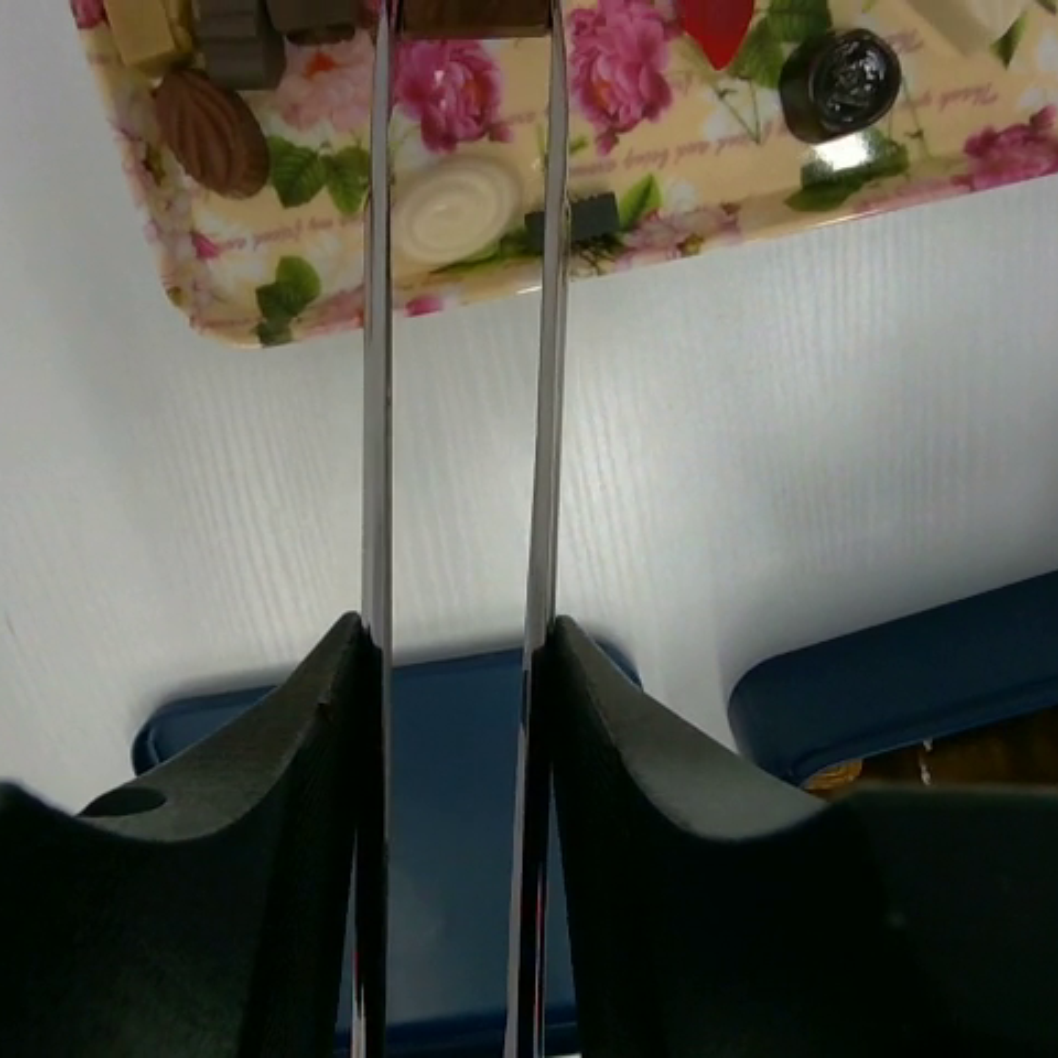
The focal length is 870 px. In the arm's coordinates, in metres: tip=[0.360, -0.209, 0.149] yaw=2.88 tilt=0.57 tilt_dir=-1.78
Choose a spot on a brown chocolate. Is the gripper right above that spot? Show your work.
Brown chocolate: at (217, 142)
Going straight down, the gripper lands at: (475, 461)
Error right in the picture: about -0.068 m
Error up in the picture: about 0.092 m
Picture right, in the arm's axes = (cos(yaw), sin(yaw)) = (cos(2.88), sin(2.88)) = (-0.966, 0.259)
Picture up, in the arm's axes = (-sin(yaw), cos(yaw)) = (-0.259, -0.966)
Move = error right * picture right + error up * picture up = -0.068 * (-0.966, 0.259) + 0.092 * (-0.259, -0.966) = (0.042, -0.106) m
New position = tip + move = (0.360, -0.209) + (0.042, -0.106) = (0.402, -0.315) m
Distance to move = sqrt(0.042^2 + (-0.106)^2) = 0.114 m
Lined up (within 0.02 m)? 0.114 >= 0.02, so no
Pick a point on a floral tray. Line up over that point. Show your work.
Floral tray: at (697, 155)
Going straight down, the gripper lands at: (475, 461)
Error right in the picture: about 0.063 m
Error up in the picture: about 0.090 m
Picture right, in the arm's axes = (cos(yaw), sin(yaw)) = (cos(2.88), sin(2.88)) = (-0.966, 0.259)
Picture up, in the arm's axes = (-sin(yaw), cos(yaw)) = (-0.259, -0.966)
Move = error right * picture right + error up * picture up = 0.063 * (-0.966, 0.259) + 0.090 * (-0.259, -0.966) = (-0.084, -0.071) m
New position = tip + move = (0.360, -0.209) + (-0.084, -0.071) = (0.276, -0.280) m
Distance to move = sqrt((-0.084)^2 + (-0.071)^2) = 0.110 m
Already lined up (within 0.02 m)? 0.110 >= 0.02, so no
